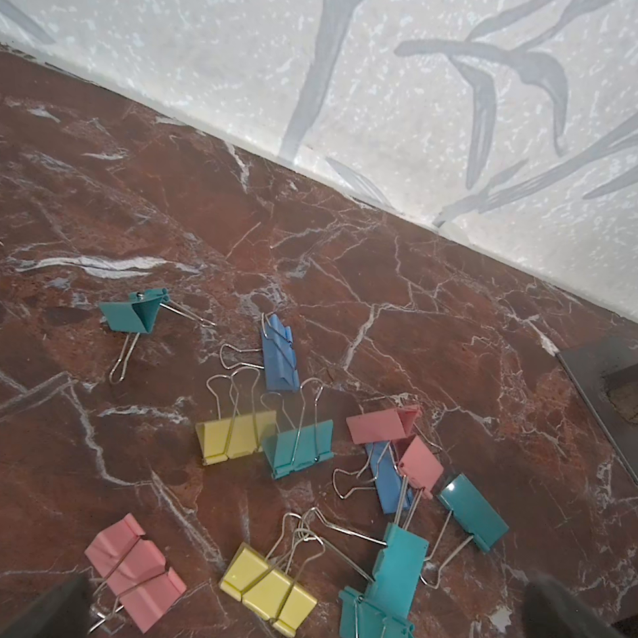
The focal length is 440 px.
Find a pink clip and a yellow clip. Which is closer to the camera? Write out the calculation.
Pink clip: at (391, 424), depth ≈ 30.7 cm
Yellow clip: at (255, 583), depth ≈ 25.0 cm
Depths: 25.0 < 30.7
Answer: yellow clip
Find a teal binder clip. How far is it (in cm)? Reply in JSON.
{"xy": [470, 506], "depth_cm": 33.5}
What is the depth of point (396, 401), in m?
0.373
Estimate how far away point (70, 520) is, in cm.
24.2
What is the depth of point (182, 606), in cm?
24.4
